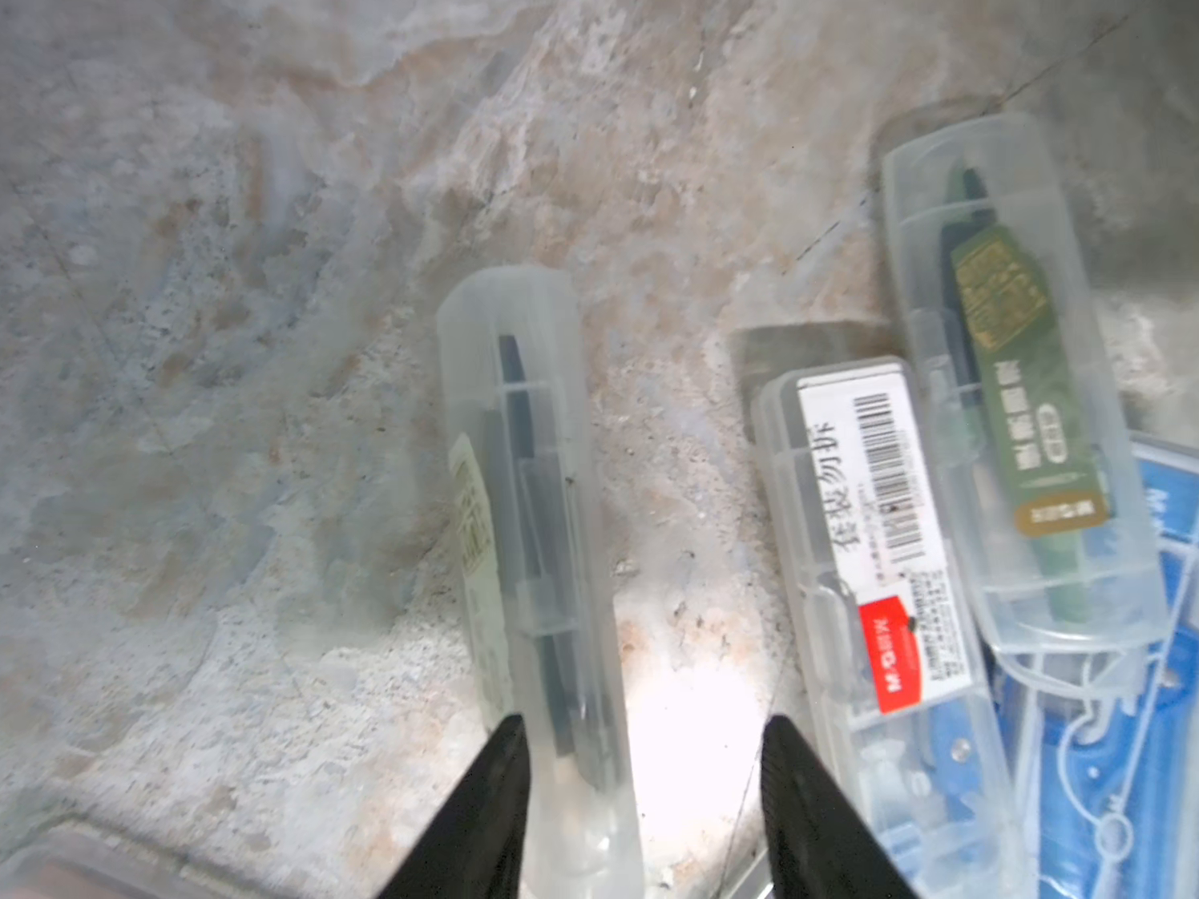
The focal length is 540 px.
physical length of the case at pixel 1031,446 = 5.4 inches
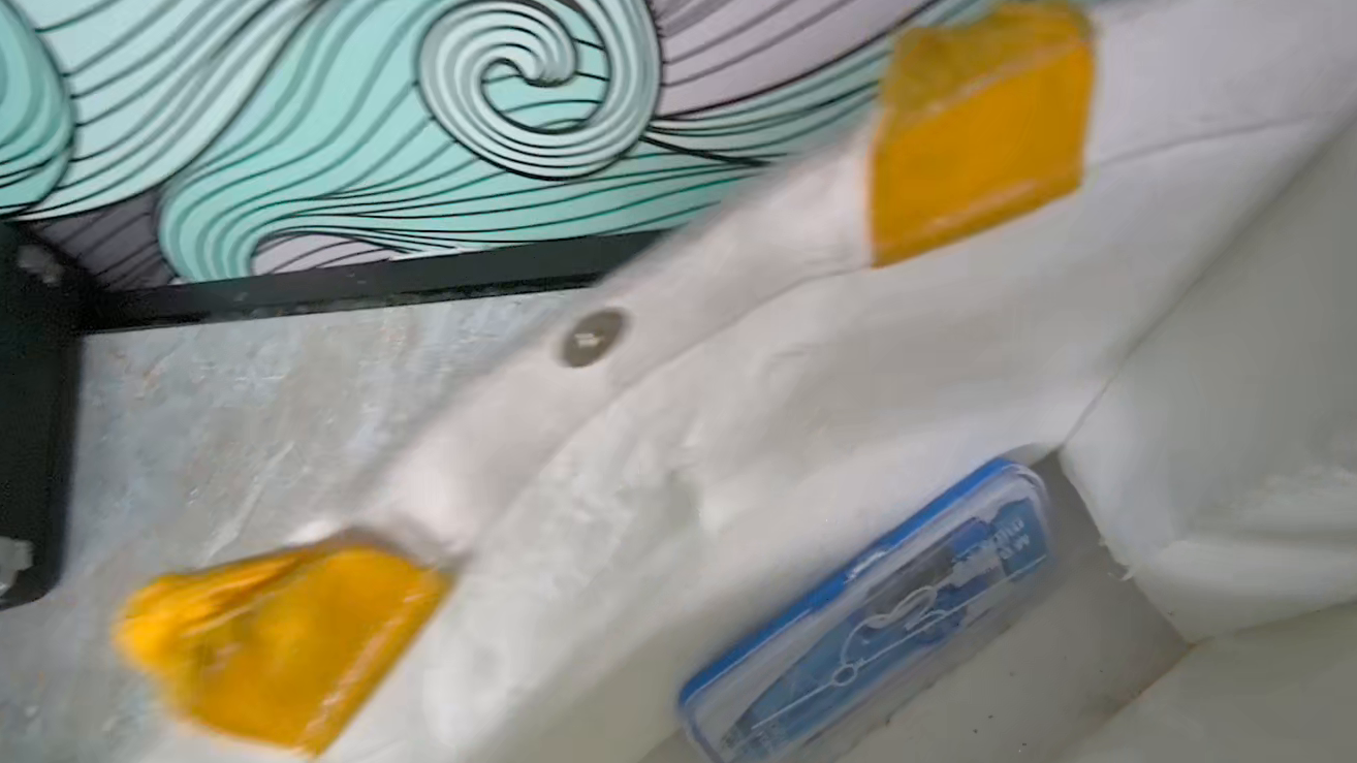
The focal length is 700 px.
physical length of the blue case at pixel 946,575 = 6.0 inches
